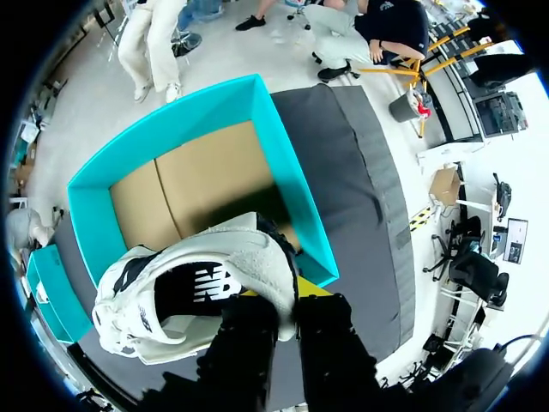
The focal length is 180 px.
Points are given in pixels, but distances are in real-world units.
| dist the spot at 370,265 to the spot at 266,130 | 38.4 centimeters |
| farther from viewpoint the spot at 266,130 vs the spot at 334,215 | The spot at 334,215 |
| farther object (the spot at 220,92 | the spot at 370,265) | The spot at 370,265 |
| how much farther the spot at 254,152 is than the spot at 171,121 | 12.6 centimeters |
| camera-to-spot at 314,172 distance | 35.6 centimeters |
